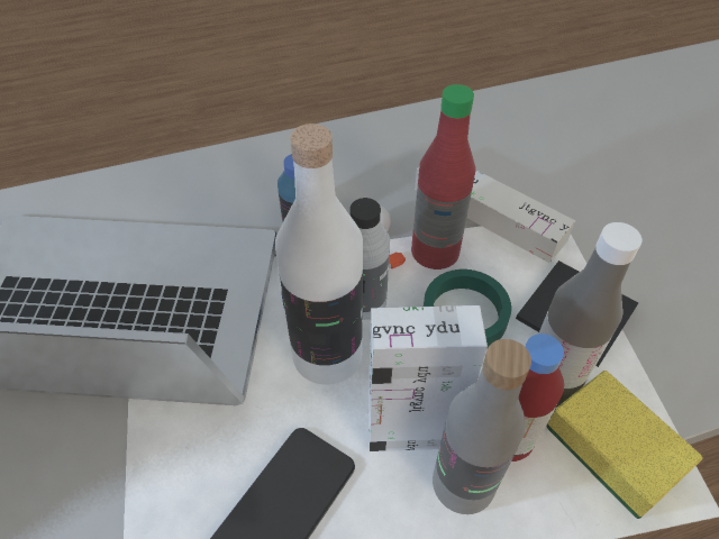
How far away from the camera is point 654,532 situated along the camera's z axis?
50.88 inches

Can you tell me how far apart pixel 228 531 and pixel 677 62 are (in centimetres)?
98.2

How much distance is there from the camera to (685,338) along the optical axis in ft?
2.323

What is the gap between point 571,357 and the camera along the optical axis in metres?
0.579

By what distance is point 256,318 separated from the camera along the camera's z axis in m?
0.707

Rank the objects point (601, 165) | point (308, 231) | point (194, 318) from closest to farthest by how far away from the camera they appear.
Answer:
point (308, 231) → point (194, 318) → point (601, 165)

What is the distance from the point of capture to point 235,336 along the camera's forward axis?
69.2 cm

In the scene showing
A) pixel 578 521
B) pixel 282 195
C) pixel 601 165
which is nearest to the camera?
pixel 578 521

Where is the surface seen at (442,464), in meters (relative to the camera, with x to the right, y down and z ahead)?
(0.071, 0.168, 0.545)

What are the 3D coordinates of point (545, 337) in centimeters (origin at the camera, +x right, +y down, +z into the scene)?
(15.1, 5.5, 51.4)

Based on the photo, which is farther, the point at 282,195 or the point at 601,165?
the point at 601,165

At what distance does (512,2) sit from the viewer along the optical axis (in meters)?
2.589

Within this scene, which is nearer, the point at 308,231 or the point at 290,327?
the point at 308,231

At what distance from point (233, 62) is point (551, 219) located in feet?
6.059

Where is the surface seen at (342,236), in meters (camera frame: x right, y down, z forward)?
(-0.014, -0.027, 0.516)

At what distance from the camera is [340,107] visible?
2.161 meters

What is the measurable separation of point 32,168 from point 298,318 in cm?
172.3

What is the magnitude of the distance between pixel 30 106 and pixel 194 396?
6.351 feet

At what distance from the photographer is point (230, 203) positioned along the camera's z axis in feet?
2.751

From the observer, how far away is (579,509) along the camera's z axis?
58.9 cm

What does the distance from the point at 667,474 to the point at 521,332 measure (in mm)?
204

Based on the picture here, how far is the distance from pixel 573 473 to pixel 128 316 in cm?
49.5
